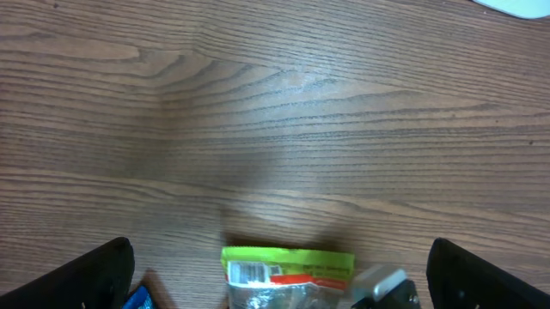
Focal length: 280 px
Input: L/R offset to the barcode seen at (247, 273) from the tips?
Output: 2.9 cm to the left
Input: How much reach is still needed along the approach axis to get level with the barcode seen at (247, 273)?
Output: 13.0 cm
Input: In the wrist cam view, is the barcode seen at (247, 273) up or down from where the gripper points, and by how much?
Output: 15.9 cm down
